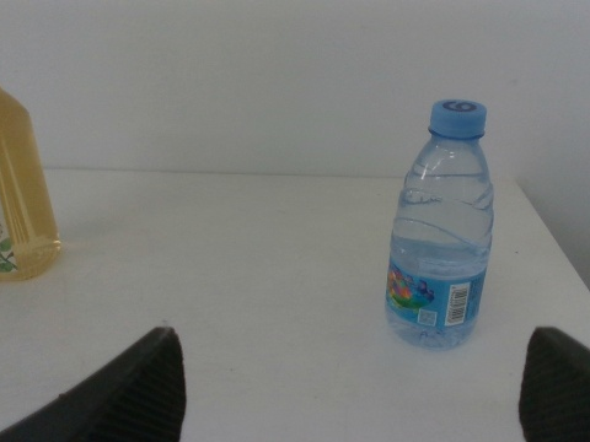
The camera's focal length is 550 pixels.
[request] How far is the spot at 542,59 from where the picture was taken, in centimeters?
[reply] About 57.1 cm.
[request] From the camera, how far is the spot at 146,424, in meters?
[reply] About 0.098 m.
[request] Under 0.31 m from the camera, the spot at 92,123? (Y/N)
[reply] N.
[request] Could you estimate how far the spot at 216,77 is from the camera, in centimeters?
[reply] About 59.8 cm.
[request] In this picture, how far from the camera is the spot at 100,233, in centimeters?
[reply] About 52.1 cm.
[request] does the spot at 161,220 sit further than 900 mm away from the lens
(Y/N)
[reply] N.
